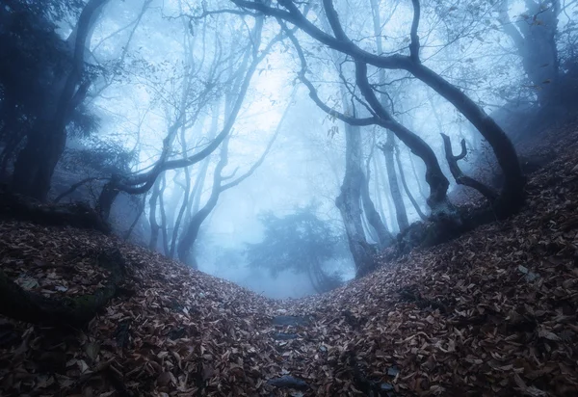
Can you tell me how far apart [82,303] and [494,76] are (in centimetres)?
2470

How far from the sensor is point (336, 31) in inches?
308

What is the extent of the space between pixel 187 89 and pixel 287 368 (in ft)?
48.9

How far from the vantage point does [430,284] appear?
242 inches

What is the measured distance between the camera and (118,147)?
46.9 ft

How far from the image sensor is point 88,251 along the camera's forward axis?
5.99m

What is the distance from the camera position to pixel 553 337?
345 cm

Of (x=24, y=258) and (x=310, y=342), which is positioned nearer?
(x=24, y=258)

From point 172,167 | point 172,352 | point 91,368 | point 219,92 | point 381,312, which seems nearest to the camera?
point 91,368

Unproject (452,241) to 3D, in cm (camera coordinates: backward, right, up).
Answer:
(-792, 467, -123)

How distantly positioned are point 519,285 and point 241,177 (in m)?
16.0

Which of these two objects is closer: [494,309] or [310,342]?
[494,309]

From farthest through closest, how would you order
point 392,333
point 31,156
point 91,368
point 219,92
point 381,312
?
point 219,92
point 31,156
point 381,312
point 392,333
point 91,368

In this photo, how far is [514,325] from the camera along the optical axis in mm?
3939

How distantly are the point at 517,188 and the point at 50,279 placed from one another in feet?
31.7

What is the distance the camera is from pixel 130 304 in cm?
479

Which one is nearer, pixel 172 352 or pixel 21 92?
pixel 172 352

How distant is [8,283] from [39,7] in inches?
454

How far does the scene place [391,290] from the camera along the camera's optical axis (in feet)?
23.0

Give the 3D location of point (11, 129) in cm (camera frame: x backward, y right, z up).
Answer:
(-1052, -1057, 262)

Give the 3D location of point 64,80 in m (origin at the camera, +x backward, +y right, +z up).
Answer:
(-12.28, -9.99, 5.24)

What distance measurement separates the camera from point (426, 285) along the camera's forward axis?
6180 mm

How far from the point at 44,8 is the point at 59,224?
25.0 feet
